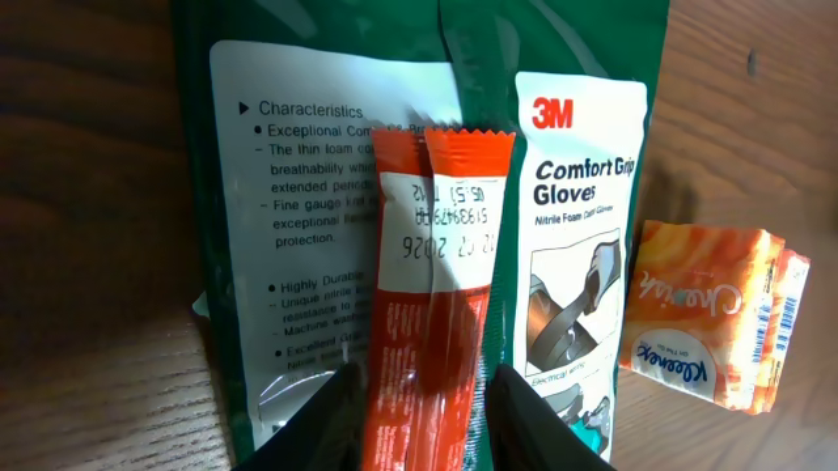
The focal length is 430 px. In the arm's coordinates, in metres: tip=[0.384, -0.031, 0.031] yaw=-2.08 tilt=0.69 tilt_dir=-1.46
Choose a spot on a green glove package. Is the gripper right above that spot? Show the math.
Green glove package: at (309, 71)
Where the gripper would land: (418, 386)
Error right in the image ≈ -0.023 m
Error up in the image ≈ 0.066 m
Image right, in the arm's axes = (cos(yaw), sin(yaw)) = (cos(-2.08), sin(-2.08)) = (-0.487, -0.873)
Image up, in the arm's axes = (-sin(yaw), cos(yaw)) = (0.873, -0.487)
Move = error right × image right + error up × image up = -0.023 × (-0.487, -0.873) + 0.066 × (0.873, -0.487) = (0.069, -0.012) m
Goal = tip + move = (0.384, -0.031) + (0.069, -0.012) = (0.453, -0.043) m
Distance to move = √(0.069² + (-0.012)²) = 0.070 m
Lined up (within 0.02 m)? 0.070 ≥ 0.02, so no
